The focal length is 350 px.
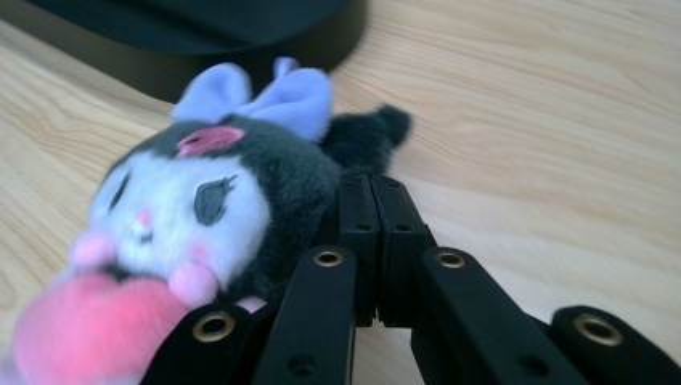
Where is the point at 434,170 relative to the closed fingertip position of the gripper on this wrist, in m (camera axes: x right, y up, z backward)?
(0.030, 0.015, -0.032)

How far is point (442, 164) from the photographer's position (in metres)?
0.146

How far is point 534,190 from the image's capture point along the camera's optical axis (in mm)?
139

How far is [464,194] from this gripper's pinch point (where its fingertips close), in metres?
0.048

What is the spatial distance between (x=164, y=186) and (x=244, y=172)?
0.020 meters

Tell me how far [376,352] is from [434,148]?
0.282ft

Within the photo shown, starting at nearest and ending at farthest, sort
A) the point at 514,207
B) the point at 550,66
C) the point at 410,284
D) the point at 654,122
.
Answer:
the point at 410,284, the point at 514,207, the point at 654,122, the point at 550,66

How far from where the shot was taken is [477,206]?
0.135 metres

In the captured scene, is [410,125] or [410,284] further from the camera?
[410,125]

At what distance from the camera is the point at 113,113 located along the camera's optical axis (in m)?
0.163

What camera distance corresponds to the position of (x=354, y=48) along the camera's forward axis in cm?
18.4

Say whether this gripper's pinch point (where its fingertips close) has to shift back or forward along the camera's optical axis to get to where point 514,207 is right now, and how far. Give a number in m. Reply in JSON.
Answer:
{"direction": "forward", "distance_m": 0.023}

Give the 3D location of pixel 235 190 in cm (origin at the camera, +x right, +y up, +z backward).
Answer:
(-2.6, 0.1, -8.6)

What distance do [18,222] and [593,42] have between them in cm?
28.5

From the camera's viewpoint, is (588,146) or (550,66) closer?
(588,146)

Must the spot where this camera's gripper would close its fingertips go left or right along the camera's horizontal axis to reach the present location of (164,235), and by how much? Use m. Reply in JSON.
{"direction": "left", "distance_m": 0.049}

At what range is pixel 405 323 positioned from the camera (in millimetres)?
78

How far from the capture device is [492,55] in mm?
185

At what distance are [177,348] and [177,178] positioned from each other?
4.9 centimetres

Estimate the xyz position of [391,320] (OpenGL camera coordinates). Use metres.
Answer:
(0.011, -0.029, -0.078)

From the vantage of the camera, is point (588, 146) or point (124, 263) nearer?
point (124, 263)

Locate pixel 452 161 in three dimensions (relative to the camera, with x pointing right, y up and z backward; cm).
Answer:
(4.7, 1.3, -14.7)

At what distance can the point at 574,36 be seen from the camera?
19.4 cm

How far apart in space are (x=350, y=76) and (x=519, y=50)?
0.094m

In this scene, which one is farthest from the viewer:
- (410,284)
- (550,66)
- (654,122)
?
(550,66)

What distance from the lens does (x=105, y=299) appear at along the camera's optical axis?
0.218ft

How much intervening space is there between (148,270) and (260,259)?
2.5cm
